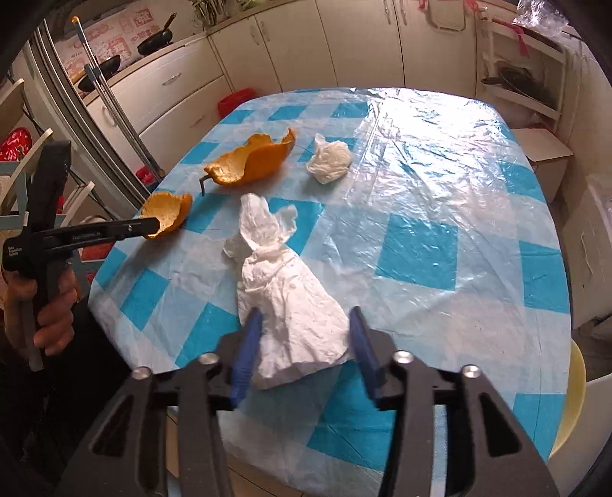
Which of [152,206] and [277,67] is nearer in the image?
[152,206]

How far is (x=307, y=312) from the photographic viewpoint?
0.391ft

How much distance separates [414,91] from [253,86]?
1323mm

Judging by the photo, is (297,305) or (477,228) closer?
(297,305)

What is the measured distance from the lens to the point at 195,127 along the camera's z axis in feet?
3.73

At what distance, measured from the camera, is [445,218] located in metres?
0.16

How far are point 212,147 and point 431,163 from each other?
0.32 m

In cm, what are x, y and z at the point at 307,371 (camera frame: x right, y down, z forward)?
(0.1, 5.6, 10.5)

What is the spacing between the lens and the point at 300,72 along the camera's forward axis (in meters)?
1.03

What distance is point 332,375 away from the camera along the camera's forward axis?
4.70 inches

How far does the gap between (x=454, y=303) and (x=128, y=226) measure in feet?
0.89

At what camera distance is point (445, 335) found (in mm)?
114

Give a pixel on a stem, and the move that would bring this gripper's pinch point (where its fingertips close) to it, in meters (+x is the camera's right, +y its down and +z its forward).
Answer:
(201, 183), offset (-0.118, -0.118, 0.108)

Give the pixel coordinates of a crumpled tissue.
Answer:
(330, 161)

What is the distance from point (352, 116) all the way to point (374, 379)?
12.42 inches

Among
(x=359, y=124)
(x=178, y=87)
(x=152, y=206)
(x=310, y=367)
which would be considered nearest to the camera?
(x=310, y=367)

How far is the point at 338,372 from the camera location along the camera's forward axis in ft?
0.39

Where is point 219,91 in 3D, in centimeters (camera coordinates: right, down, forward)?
(-56.1, -107.3, 117.8)

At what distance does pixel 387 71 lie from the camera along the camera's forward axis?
0.84 meters

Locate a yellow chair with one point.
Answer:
(574, 401)

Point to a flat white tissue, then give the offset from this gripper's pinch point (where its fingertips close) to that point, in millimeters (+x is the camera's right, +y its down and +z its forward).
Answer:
[283, 283], offset (-14, -22, 1)

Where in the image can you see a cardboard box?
(547, 152)
